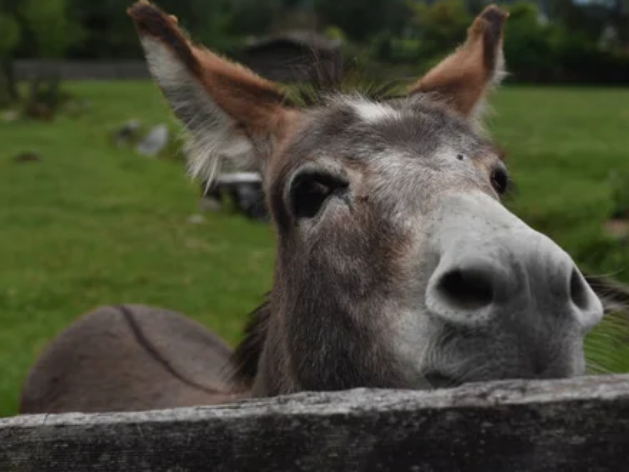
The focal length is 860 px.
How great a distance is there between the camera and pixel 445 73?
12.4ft

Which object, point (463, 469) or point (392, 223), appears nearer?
point (463, 469)

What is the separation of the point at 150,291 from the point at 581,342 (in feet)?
25.4

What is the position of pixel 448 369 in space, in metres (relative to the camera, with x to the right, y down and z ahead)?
(0.33, 0.33, 2.12)

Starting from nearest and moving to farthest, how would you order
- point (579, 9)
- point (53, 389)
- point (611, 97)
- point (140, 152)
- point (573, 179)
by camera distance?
point (53, 389) < point (573, 179) < point (140, 152) < point (611, 97) < point (579, 9)

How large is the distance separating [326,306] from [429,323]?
0.56m

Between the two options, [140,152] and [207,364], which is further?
[140,152]

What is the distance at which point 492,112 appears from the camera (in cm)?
404

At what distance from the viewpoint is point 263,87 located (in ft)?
11.8

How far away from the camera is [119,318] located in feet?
17.5

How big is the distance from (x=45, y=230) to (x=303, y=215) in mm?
10100

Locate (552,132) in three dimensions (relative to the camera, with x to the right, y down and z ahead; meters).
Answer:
(6.43, -2.80, 22.99)

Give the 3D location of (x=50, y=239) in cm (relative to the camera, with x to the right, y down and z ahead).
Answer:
(-354, 5, 1167)

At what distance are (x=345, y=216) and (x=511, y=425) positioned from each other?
1413mm

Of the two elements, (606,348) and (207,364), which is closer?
(606,348)

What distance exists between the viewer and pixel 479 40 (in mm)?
3979

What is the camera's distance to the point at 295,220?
2.92 meters

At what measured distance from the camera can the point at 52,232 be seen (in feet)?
39.7

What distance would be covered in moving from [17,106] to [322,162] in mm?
32185

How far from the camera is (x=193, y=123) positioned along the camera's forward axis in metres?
3.63

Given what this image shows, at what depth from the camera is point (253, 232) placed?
12.5m

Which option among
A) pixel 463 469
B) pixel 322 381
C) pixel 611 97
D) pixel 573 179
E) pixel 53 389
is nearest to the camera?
pixel 463 469

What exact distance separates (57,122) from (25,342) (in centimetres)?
2245
